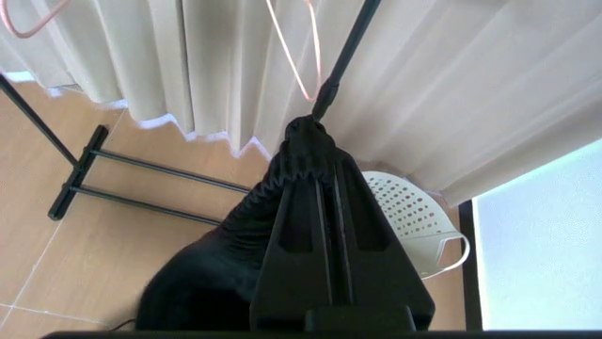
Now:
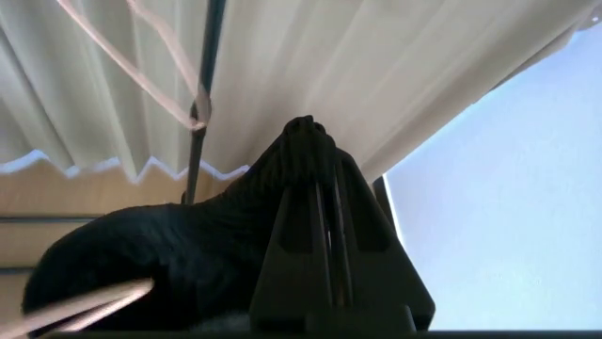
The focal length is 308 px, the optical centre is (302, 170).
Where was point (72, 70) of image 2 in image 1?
[218, 50]
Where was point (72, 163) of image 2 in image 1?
[193, 129]
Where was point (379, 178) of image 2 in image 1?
[467, 201]
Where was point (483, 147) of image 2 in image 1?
out of view
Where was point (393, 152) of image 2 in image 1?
[489, 177]
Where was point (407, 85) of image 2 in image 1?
[523, 107]
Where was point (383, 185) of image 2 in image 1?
[470, 210]
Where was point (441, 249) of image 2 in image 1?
[526, 290]
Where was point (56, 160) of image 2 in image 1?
[183, 124]
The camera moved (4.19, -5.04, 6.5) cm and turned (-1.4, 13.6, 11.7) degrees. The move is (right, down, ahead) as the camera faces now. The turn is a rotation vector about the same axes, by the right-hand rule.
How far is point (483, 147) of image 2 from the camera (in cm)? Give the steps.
Same point in image 1: out of view, so can't triangulate
Depth ≈ 106.0 cm
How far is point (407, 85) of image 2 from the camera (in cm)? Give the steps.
Same point in image 1: (523, 107)
Lens distortion: small
With the camera's turn undone = (523, 107) rotated by (1.4, -13.6, -11.7) degrees = (413, 75)
Disparity in y = 75 − 85 = -10 px
Pixels from centre = 75 − 170 = -95 px
Depth = (focal length × move down − pixels from centre × move ahead) / disparity = (308 × (-5.04) − (-95) × 6.5) / (-10) = (-1552.32 − (-617.5)) / (-10) = -934.82 / (-10) = 93.5 cm
